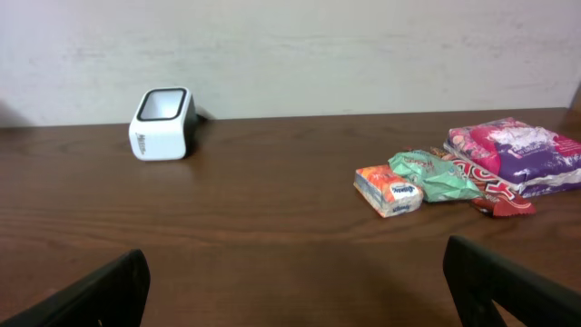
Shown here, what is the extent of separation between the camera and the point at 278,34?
1.736 ft

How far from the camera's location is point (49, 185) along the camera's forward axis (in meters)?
0.434

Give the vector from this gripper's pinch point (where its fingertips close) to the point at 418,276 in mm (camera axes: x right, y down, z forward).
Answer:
(123, 73, 181)

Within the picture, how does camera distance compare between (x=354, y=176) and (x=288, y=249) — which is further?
(x=354, y=176)

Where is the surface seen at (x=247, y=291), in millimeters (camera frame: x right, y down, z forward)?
(-37, 119, 272)

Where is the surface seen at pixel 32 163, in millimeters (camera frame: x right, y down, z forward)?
(-435, 1, 496)

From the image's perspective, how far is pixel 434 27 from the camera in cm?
51.9

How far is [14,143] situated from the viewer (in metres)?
0.566

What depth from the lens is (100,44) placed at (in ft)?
1.781

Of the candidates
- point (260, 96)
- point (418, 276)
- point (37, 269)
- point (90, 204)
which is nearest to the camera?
point (418, 276)

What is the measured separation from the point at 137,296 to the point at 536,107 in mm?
758

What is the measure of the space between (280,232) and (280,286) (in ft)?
0.225

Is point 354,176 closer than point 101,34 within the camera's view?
Yes

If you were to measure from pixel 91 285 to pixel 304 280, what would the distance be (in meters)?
0.232

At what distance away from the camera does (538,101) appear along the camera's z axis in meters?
0.584

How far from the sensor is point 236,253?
0.310m

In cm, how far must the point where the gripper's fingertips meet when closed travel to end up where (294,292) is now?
19.2

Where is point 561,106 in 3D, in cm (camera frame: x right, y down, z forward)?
(55.1, -11.2, 58.8)

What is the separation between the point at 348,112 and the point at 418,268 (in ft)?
1.244

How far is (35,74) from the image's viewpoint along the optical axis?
0.576 m

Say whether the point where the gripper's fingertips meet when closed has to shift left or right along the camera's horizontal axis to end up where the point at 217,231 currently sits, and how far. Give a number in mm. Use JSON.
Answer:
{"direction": "left", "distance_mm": 81}

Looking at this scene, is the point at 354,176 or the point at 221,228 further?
the point at 354,176

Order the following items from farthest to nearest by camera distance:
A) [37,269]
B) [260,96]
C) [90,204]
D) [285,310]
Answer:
[260,96], [90,204], [37,269], [285,310]

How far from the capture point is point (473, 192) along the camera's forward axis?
1.121 ft

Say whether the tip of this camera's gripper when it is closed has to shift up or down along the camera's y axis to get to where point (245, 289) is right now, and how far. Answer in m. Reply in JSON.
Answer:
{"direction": "down", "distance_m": 0.084}

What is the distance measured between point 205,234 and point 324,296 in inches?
5.94

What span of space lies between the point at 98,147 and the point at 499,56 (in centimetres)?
75.9
